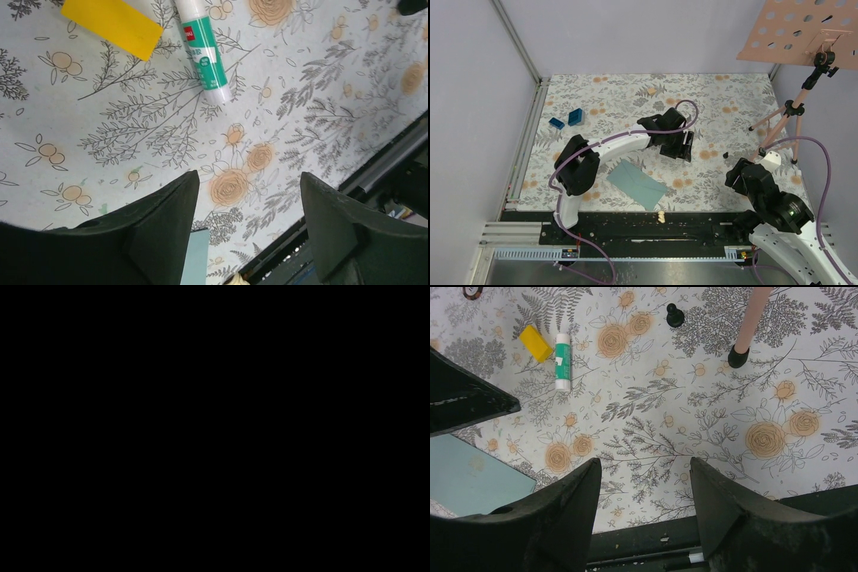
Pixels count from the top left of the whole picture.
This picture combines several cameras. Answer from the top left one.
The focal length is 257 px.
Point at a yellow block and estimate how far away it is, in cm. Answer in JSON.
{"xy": [111, 23], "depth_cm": 15.1}
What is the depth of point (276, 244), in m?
0.316
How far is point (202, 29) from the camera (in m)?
0.168
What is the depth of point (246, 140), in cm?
23.9
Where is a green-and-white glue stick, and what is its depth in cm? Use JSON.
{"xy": [203, 49], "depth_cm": 17.3}
